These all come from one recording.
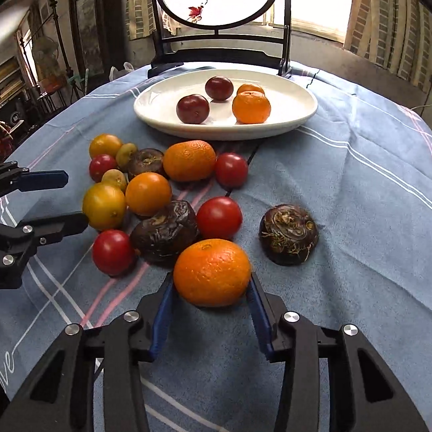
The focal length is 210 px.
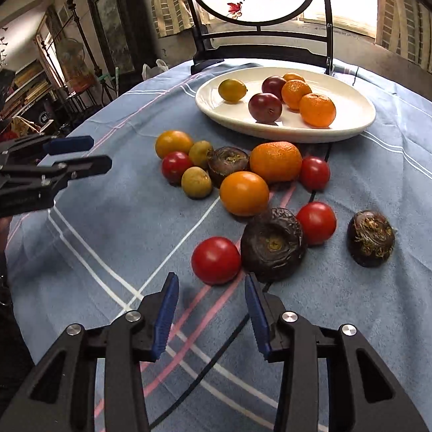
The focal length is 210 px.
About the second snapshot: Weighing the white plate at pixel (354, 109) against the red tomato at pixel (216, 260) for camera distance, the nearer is the red tomato.
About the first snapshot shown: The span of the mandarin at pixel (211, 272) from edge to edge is 1.7 inches.
